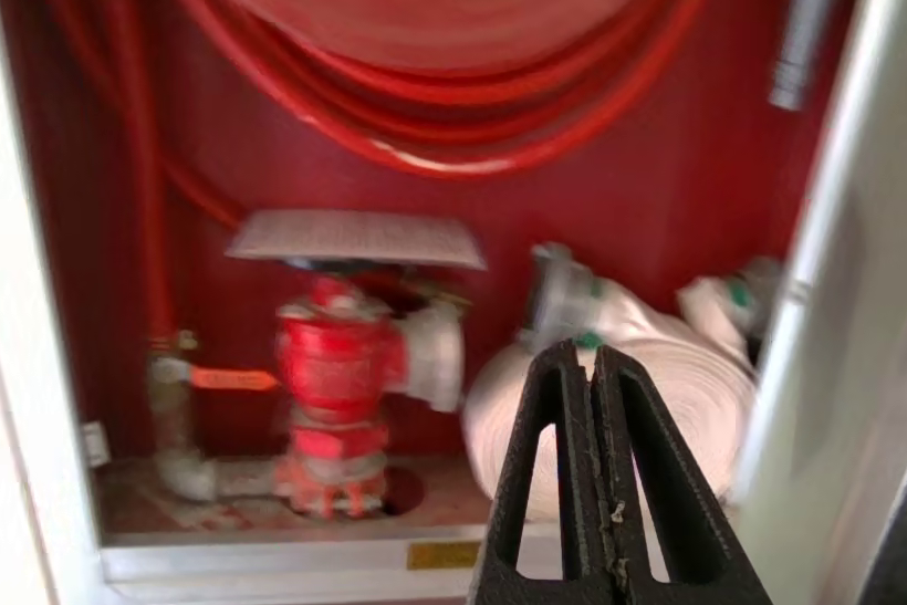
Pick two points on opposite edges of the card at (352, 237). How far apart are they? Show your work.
True span: about 19.5 cm
Endpoints: (240, 232), (475, 243)
Apparent span = sqrt((475 - 240)^2 + (243 - 232)^2) = 235 px
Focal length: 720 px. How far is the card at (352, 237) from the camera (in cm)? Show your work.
Depth = focal length * true span / apparent span = 720 * 19.5 / 235 = 59.7 cm
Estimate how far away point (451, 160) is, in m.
0.569
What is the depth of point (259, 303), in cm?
72.1
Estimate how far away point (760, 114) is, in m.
0.707
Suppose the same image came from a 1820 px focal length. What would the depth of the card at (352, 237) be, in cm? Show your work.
Depth = focal length * true span / apparent span = 1820 * 19.5 / 235 = 151.0 cm
